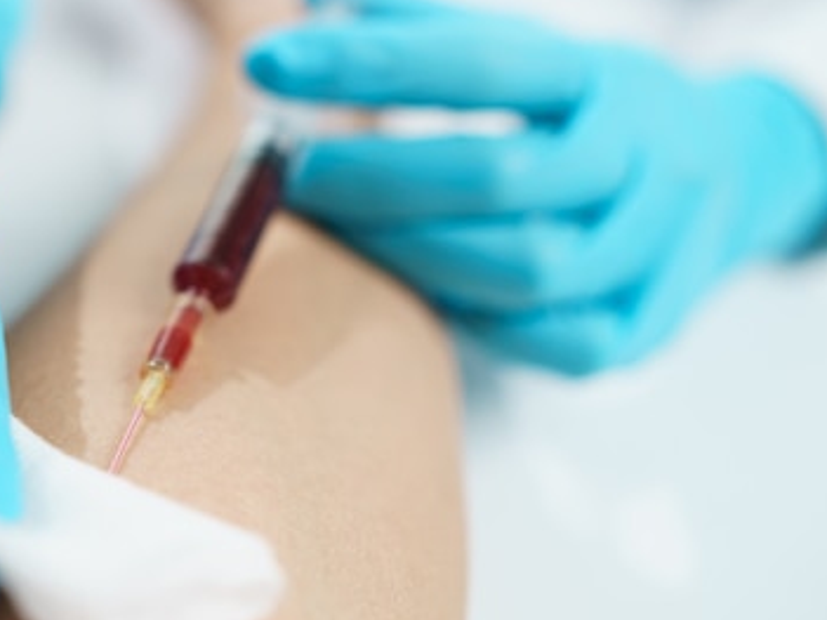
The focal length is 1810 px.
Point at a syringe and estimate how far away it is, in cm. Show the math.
Location: (213, 260)
Opposite edges: (114, 472), (279, 123)
Apparent span = sqrt((279 - 114)^2 + (472 - 123)^2) = 386 px
Actual span ≈ 7.2 cm
Depth = focal length * actual span / apparent span = 1810 * 7.2 / 386 = 33.8 cm
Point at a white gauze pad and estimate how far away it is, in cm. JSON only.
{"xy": [97, 562], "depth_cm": 24.5}
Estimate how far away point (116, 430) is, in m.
0.302
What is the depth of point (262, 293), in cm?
35.6
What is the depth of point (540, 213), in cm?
39.7
